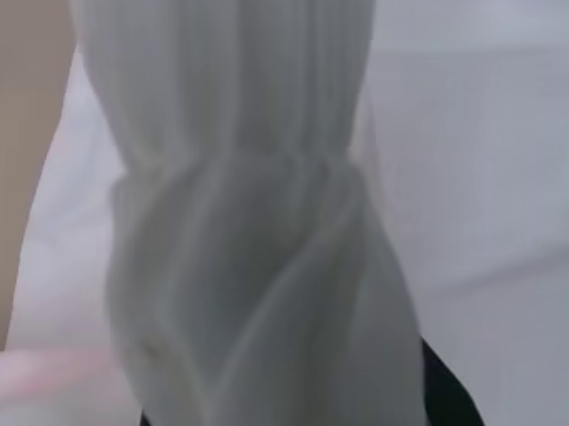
Q: is the spot at pixel (227, 218) nearer to camera compared to the spot at pixel (519, 257)
Answer yes or no.
A: Yes
Q: What's the z-distance of the spot at pixel (468, 245) from the camera (inches)? Digits only.
A: 7.0
Q: How far would I have to move to get from the spot at pixel (456, 248) to the spot at pixel (94, 300) in a straight line (inches)? Digits only.
A: 3.9
Q: Guess how far the spot at pixel (57, 99) is from the lens. (Unit: inches) Digits only.
A: 7.8
